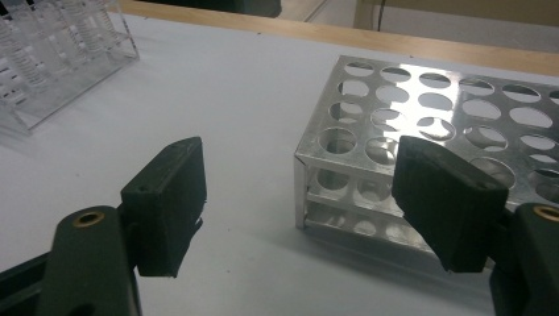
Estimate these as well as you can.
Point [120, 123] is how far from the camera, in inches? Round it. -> 11 inches.
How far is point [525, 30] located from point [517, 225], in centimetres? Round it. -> 243 centimetres.
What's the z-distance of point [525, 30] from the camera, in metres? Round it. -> 1.79 metres.
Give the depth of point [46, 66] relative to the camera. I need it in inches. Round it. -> 11 inches.
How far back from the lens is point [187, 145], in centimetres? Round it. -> 9 centimetres.
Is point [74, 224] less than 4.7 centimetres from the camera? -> No.
